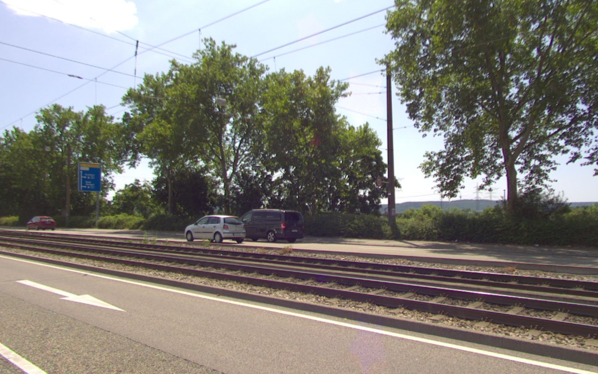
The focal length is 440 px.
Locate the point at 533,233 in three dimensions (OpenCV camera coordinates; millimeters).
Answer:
(12094, 2331, 22357)

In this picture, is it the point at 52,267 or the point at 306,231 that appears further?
the point at 306,231

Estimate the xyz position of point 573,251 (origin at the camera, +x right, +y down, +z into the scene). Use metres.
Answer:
(12.21, 2.80, 19.21)

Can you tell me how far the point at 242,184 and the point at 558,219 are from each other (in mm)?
25520

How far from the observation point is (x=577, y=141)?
78.5ft

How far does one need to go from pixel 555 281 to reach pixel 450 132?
64.6ft

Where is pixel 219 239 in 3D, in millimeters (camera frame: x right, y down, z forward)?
(-4074, 2596, 22789)

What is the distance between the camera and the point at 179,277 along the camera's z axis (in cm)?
1101

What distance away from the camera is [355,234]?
29.6m

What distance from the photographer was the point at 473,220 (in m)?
24.8

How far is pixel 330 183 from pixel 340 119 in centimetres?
599

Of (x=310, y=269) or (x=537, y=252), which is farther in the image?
(x=537, y=252)

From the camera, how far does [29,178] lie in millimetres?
60430

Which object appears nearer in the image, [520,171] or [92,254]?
[92,254]

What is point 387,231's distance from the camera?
28228 mm

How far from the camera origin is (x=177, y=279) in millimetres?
10512

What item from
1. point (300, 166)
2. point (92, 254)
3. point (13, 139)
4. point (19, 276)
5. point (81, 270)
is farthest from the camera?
point (13, 139)

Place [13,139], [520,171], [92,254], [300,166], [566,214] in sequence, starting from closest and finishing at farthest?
[92,254] → [566,214] → [520,171] → [300,166] → [13,139]

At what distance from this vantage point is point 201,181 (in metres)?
44.7

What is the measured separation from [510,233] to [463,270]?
13204mm

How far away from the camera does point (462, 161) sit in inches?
1075

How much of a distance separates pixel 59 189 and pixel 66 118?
9.69 m

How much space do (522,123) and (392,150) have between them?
7.82m
